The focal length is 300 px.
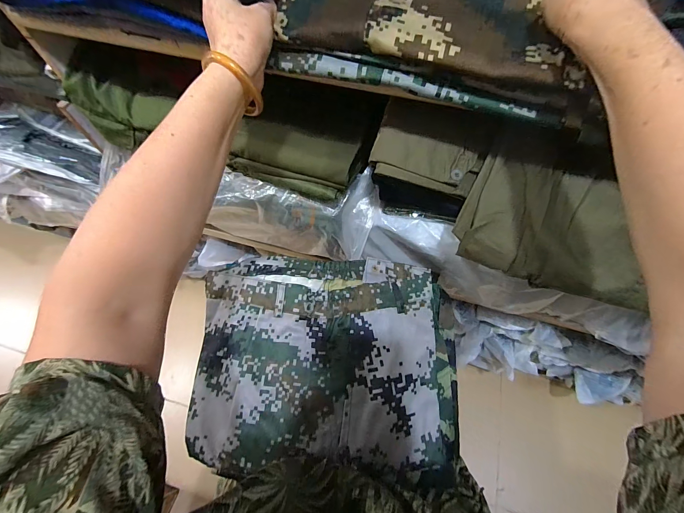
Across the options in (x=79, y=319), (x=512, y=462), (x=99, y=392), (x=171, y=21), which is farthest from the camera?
(x=512, y=462)

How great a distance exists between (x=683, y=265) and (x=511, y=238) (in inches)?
7.53

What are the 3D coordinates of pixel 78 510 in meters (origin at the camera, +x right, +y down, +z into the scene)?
(-0.130, 0.125, 0.148)

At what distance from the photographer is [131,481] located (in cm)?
17.7

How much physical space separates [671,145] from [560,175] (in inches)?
7.18

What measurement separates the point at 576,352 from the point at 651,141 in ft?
2.62

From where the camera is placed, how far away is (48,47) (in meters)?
0.43

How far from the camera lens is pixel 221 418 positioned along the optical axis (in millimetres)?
405

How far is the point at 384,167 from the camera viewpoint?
1.216 ft

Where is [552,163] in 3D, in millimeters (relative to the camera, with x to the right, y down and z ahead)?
(247, -109, 354)

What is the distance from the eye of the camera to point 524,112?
0.29 m

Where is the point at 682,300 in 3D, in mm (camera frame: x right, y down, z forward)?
(207, 27, 183)

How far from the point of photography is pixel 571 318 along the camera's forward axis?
576 mm

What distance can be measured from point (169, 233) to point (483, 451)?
1149 mm

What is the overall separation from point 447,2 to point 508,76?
0.330ft

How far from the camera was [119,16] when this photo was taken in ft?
1.11

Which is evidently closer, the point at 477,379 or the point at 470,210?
the point at 470,210

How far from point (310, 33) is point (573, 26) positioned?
220 mm

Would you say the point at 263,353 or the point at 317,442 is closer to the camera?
the point at 317,442

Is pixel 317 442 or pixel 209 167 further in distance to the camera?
pixel 317 442

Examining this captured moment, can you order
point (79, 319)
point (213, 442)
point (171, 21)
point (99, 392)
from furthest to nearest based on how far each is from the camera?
point (213, 442) → point (171, 21) → point (79, 319) → point (99, 392)

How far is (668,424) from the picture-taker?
16.9 centimetres

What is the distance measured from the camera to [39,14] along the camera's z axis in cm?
37.2
